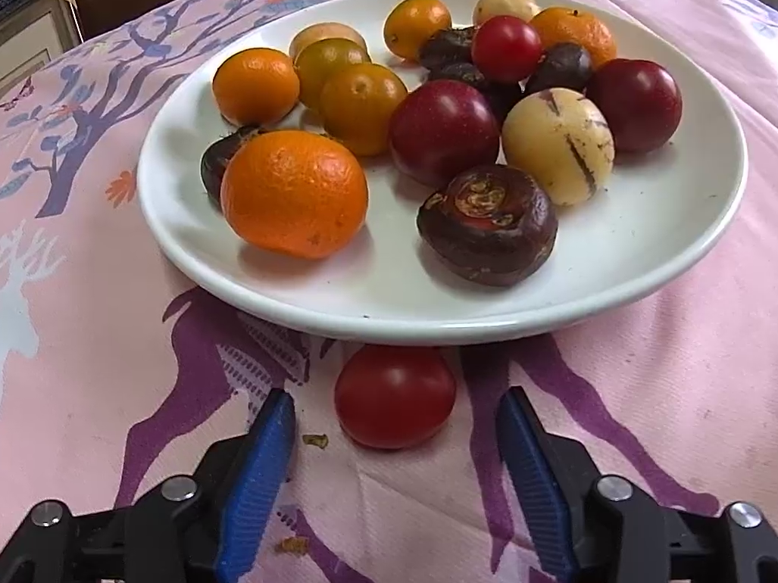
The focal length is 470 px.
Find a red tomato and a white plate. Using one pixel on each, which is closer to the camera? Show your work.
Red tomato: pixel (395, 395), depth ~ 11.2 cm
White plate: pixel (664, 207), depth ~ 15.1 cm
Compare the depths: 11.2 < 15.1
Closer to the camera: red tomato
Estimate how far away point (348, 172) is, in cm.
13.5
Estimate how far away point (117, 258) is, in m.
0.182
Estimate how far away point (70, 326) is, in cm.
16.1
